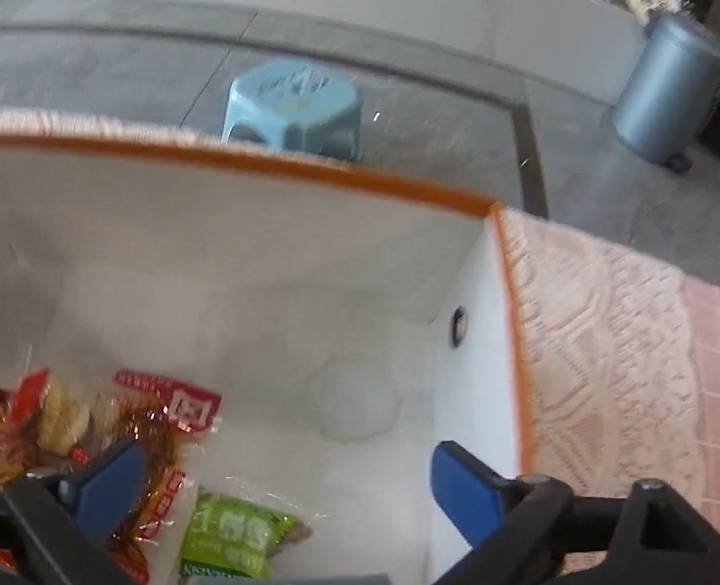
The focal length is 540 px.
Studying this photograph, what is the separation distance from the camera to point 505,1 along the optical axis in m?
1.259

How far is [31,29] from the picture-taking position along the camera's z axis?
4.005ft

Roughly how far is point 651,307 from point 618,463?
0.498 feet

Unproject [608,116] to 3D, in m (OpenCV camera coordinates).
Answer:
(0.733, -0.512, 1.397)

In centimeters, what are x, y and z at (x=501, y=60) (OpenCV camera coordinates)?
(41.7, -65.9, 140.6)

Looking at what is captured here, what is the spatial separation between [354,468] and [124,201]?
190 millimetres

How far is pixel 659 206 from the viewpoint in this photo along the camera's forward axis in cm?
119.3

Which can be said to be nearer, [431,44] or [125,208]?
[125,208]

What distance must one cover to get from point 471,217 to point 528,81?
52.94 inches

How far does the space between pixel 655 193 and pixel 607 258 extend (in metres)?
0.999

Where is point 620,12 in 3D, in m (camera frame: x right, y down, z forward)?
(0.727, -0.758, 1.198)

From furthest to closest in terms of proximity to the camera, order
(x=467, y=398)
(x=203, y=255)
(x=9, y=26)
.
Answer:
(x=9, y=26)
(x=203, y=255)
(x=467, y=398)

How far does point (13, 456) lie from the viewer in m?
0.209

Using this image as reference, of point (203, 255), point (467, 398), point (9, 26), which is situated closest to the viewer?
point (467, 398)

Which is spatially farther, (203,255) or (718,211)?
(718,211)

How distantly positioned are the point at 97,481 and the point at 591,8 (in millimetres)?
1537

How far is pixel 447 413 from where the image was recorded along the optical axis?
28.2 centimetres

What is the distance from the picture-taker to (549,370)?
13.58 inches

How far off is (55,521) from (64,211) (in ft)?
0.807

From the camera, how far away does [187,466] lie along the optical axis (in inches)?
10.36

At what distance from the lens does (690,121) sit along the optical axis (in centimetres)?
119.8

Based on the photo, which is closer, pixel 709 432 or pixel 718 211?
pixel 709 432

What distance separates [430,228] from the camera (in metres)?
0.269
